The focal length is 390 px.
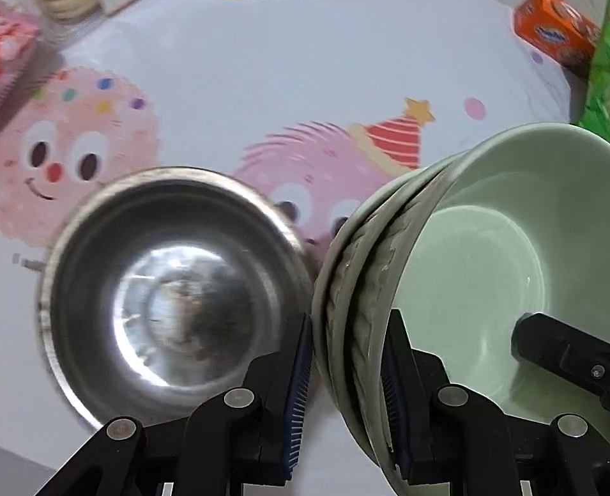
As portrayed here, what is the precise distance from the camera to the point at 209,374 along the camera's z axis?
0.269m

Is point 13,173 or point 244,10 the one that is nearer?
point 13,173

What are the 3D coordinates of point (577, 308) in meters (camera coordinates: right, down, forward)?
(0.108, 0.026, 0.129)

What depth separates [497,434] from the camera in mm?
64

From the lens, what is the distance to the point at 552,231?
0.415 feet

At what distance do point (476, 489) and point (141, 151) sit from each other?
0.971 feet

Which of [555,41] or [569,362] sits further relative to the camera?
[555,41]

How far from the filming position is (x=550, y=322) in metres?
0.130

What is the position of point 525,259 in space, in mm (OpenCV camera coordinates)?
(84, 6, 135)

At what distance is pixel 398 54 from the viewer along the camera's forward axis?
0.325 metres

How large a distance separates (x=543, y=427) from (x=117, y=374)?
0.868ft

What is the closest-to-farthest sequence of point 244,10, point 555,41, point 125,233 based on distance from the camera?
1. point 125,233
2. point 244,10
3. point 555,41

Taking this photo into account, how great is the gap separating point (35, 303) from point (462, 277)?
0.966 feet

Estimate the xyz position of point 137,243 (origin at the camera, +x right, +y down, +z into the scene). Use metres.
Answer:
(-0.117, -0.001, 0.257)

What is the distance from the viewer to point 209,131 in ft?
0.948

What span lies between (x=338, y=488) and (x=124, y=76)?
377mm

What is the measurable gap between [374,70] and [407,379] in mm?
302

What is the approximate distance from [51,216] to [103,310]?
8.6 centimetres

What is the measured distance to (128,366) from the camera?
0.847 feet

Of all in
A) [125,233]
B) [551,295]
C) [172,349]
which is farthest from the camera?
[172,349]

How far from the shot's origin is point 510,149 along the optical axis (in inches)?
4.03

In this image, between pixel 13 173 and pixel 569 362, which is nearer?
pixel 569 362

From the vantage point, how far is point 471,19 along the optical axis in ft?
1.140
